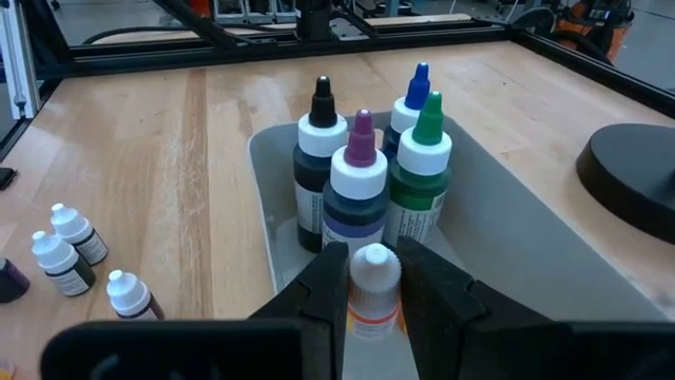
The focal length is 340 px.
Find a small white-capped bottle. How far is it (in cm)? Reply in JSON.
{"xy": [71, 225], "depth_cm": 21.0}
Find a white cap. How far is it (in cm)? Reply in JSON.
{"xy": [128, 290], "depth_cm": 17.4}
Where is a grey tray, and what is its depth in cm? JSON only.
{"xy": [502, 236], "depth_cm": 20.0}
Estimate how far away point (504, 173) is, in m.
0.190
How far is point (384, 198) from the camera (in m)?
0.173
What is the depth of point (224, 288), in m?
0.222
